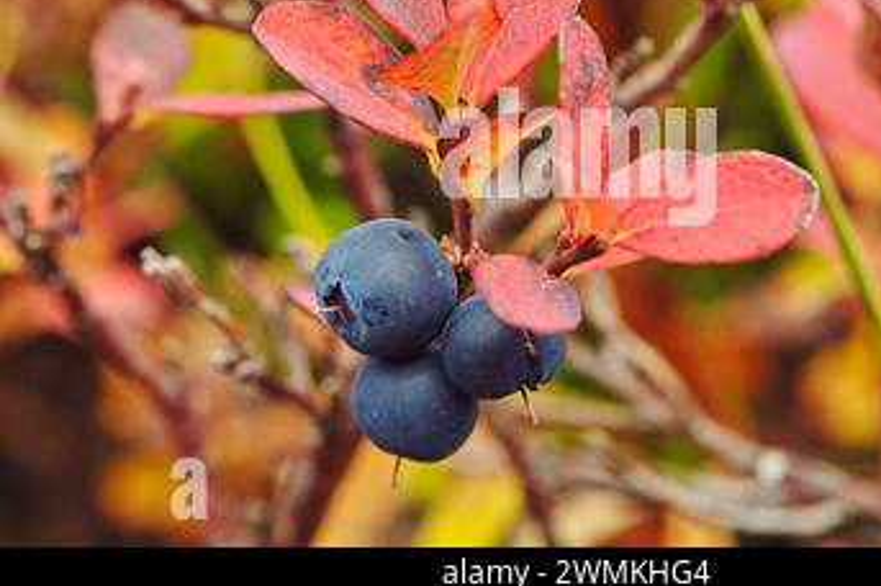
- For this image, determine the depth of the cluster of blueberries at (422, 340). Give it in centimetres. Round it. Format: JSON
- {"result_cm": 13}
- For this image, determine the depth of the wild blueberry at (386, 289). Give it in centimetres. Round it. Format: JSON
- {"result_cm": 13}
- For this image, determine the depth of pixel (823, 32). Give it in centimetres. Round it. Format: JSON
- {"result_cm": 21}
